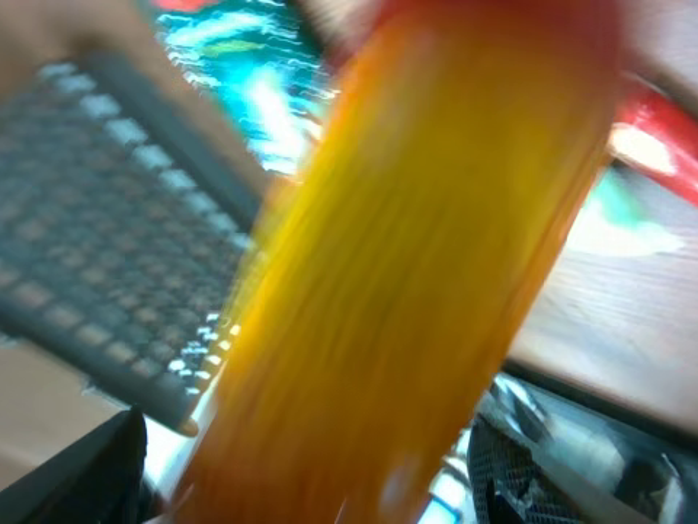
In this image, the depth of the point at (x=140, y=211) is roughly 18.7 in.
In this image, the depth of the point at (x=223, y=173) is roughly 21.2 in.
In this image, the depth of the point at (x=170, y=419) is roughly 20.8 in.
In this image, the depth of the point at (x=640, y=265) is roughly 9.3 in.
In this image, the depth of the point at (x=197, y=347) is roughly 21.2 in.
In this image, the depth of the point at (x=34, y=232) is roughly 16.3 in.
